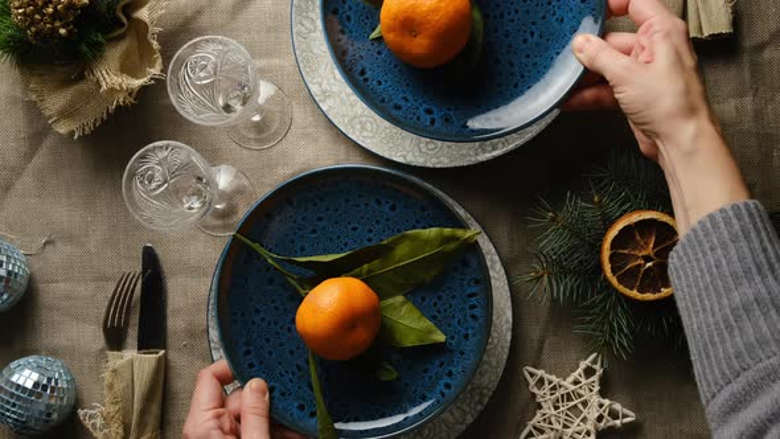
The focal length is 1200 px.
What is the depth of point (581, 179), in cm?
99.0
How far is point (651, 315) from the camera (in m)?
0.944
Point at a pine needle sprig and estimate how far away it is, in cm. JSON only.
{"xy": [583, 253], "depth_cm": 94.2}
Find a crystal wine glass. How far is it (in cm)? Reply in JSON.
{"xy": [184, 191], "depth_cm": 98.1}
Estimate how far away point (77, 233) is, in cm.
102.0
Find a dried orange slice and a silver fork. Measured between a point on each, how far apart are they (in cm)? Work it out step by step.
Dried orange slice: at (640, 254), depth ≈ 91.6 cm
Silver fork: at (119, 311), depth ≈ 100.1 cm
Gap across the image ≈ 42.0 cm
Depth gap = 100.1 - 91.6 = 8.5 cm
Straight-line distance = sqrt(gap across the image^2 + depth gap^2) = sqrt(42.0^2 + 8.5^2) = 42.9 cm
